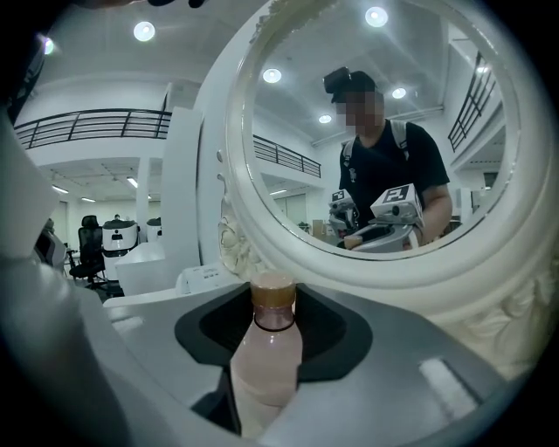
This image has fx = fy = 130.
Q: How far is the spot at (264, 281) from where the picture was taken? Report lengths in centimeters. Answer in JSON.
A: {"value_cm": 8.8}
Q: How far is the spot at (230, 201) from where the picture was taken? Report lengths in centimeters. Answer in JSON.
A: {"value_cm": 26.8}
Q: How far is the spot at (260, 124) from where the picture was taken? Report lengths in centimeters. Answer in JSON.
A: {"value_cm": 334.4}
Q: How far is the spot at (279, 115) from where the picture was taken? Report lengths in centimeters. Answer in JSON.
A: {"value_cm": 339.0}
Q: How far is the spot at (244, 264) from where the picture was taken? Report lengths in centimeters. Answer in JSON.
A: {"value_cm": 25.3}
Q: How far is the spot at (231, 162) from where the picture was taken? Report lengths in centimeters. Answer in JSON.
A: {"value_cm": 25.5}
Q: is the camera less than 50 cm away from the spot at (175, 216)
Answer in JSON.
A: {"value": false}
Q: Now find how far the spot at (175, 216) is from the spot at (244, 264). Report lengths in centimeters. Answer in JSON.
A: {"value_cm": 80.4}
